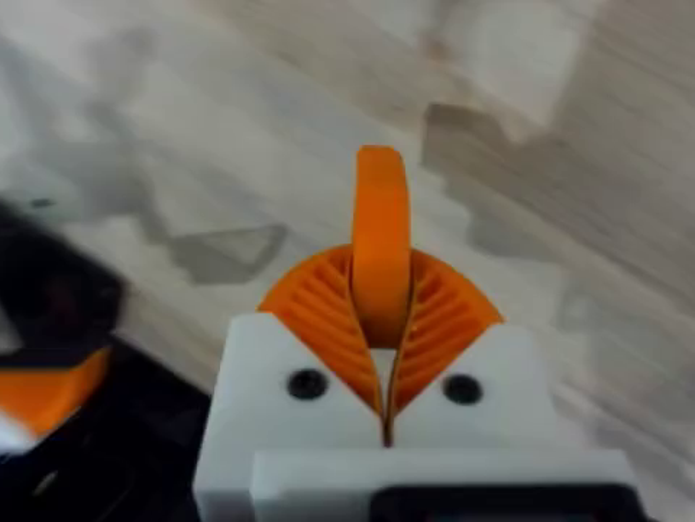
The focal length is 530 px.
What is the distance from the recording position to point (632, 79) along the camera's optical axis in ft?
0.846

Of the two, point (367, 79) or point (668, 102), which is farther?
point (367, 79)

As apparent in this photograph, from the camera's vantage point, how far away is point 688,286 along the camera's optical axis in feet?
0.955

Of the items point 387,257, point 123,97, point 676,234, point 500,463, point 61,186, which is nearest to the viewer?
point 500,463

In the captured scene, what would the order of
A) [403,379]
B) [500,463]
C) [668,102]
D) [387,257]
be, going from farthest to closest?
[668,102], [387,257], [403,379], [500,463]

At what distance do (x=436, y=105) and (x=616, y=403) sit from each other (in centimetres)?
22.4

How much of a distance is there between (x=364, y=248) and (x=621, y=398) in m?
0.249

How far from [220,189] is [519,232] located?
0.206 metres

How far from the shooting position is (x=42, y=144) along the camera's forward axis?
0.417 m

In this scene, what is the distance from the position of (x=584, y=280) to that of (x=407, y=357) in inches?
7.71

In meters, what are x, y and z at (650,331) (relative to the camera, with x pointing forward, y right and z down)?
(0.309, 0.183, 0.042)

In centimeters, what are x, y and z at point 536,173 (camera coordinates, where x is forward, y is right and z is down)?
(29.5, 10.7, -5.0)

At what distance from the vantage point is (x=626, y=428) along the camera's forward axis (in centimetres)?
34.2

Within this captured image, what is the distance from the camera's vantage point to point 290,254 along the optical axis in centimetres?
38.1

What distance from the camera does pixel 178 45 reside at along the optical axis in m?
0.338

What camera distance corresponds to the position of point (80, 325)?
18.40 inches

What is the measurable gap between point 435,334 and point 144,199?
310mm

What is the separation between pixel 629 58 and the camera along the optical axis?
25.5cm

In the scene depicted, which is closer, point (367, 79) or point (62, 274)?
point (367, 79)

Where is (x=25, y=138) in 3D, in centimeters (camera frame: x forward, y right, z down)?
(42.1, -24.8, -9.5)

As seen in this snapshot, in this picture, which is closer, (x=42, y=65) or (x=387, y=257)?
(x=387, y=257)

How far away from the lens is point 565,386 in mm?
346
